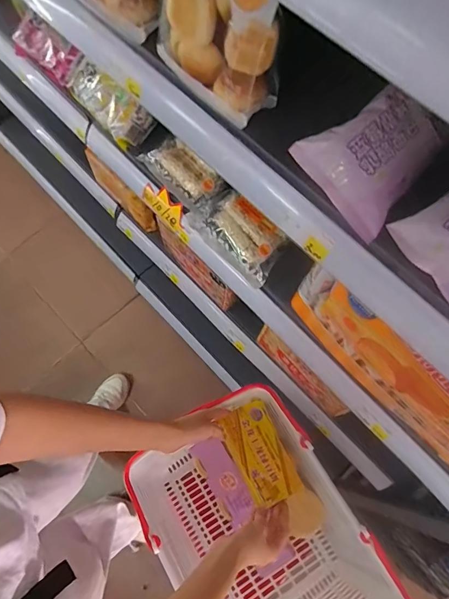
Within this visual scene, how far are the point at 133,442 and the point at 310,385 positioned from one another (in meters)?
0.39

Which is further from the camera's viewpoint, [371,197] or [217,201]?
[217,201]

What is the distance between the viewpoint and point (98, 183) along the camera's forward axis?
3.097 feet

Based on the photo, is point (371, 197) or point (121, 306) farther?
point (121, 306)

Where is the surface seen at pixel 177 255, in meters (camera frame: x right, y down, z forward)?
(-0.105, -0.094, 0.846)

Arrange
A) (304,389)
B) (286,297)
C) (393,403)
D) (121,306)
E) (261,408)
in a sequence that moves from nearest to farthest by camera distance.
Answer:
(393,403), (286,297), (261,408), (304,389), (121,306)

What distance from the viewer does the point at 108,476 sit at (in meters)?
1.19

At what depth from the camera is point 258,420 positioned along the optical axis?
26.62 inches

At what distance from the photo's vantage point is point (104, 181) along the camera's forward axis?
2.992ft

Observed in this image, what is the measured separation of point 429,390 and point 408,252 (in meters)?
0.18

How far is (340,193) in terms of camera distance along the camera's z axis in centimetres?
37.5

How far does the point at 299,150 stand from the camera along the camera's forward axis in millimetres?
366

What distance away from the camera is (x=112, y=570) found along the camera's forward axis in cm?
99.7

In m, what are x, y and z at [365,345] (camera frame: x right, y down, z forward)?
(0.179, 0.060, 0.495)

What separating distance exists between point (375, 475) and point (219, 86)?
0.73 m

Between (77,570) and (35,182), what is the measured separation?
134.9 centimetres

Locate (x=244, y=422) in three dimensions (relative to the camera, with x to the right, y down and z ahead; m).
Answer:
(0.034, 0.216, 0.661)

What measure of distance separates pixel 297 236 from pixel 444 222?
132mm

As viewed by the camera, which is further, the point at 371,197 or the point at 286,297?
the point at 286,297

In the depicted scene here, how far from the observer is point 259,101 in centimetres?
42.0

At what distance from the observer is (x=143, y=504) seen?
77.1 cm

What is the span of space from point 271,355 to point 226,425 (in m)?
0.20

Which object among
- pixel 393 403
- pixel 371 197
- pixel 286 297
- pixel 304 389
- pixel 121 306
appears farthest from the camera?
pixel 121 306
